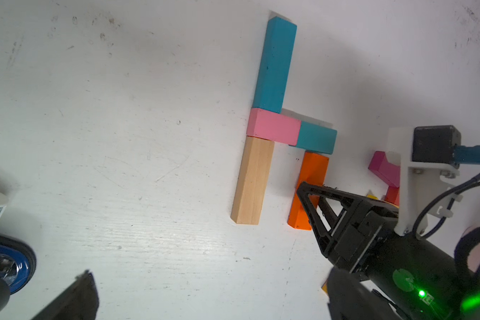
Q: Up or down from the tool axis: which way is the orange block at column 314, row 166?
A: Down
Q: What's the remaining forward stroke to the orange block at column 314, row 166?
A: 0.193 m
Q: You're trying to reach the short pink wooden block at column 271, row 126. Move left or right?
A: Right
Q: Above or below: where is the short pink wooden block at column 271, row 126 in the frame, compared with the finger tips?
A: Above
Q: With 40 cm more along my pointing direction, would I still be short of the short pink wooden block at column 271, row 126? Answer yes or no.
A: No
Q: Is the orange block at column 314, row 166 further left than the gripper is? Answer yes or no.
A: No
